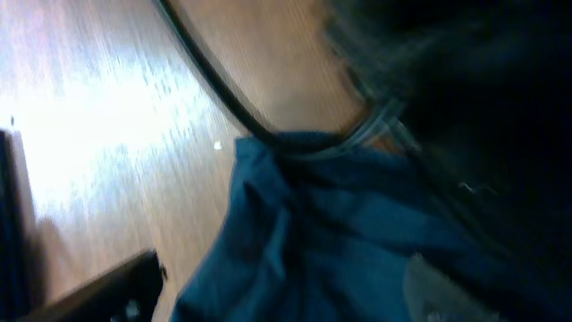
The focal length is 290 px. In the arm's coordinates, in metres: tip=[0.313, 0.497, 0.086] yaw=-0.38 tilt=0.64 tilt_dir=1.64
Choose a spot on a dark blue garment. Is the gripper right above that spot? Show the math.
Dark blue garment: at (332, 219)
Going straight down, the gripper lands at: (326, 236)
Error right in the picture ~ 0.004 m
Error up in the picture ~ 0.010 m
Picture right, in the arm's axes = (cos(yaw), sin(yaw)) = (cos(-0.38), sin(-0.38)) = (0.929, -0.371)
Picture up, in the arm's axes = (-sin(yaw), cos(yaw)) = (0.371, 0.929)
Move = error right * picture right + error up * picture up = 0.004 * (0.929, -0.371) + 0.010 * (0.371, 0.929) = (0.007, 0.008) m
New position = tip + move = (0.313, 0.497) + (0.007, 0.008) = (0.320, 0.505) m
Length of the move = sqrt(0.007**2 + 0.008**2) = 0.011 m
Lined up (within 0.02 m)? 0.011 < 0.02, so yes
